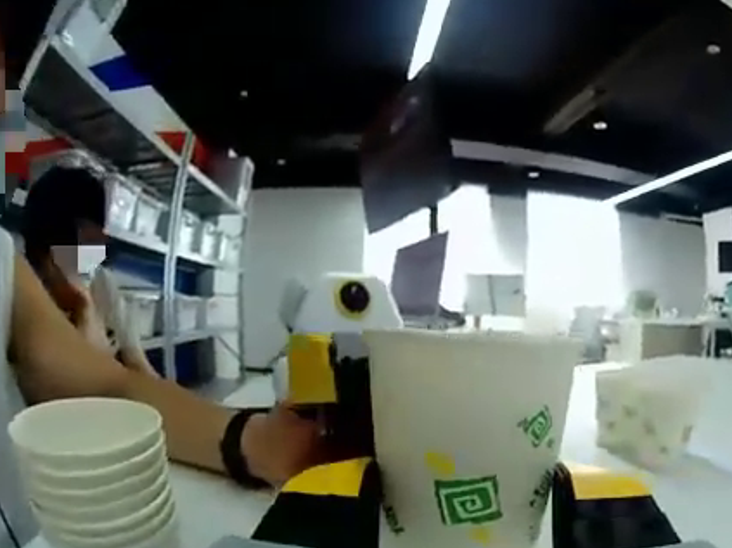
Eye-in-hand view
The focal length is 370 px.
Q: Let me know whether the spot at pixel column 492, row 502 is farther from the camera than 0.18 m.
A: no
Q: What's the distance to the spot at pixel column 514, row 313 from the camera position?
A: It's roughly 451.2 cm from the lens.
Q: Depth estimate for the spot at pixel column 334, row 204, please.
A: The camera is 508.5 cm from the spot at pixel column 334, row 204.
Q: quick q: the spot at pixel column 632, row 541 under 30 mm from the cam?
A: no
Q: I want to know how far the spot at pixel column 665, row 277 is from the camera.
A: About 467.2 cm from the camera.
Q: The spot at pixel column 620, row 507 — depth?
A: The depth is 6.2 cm.
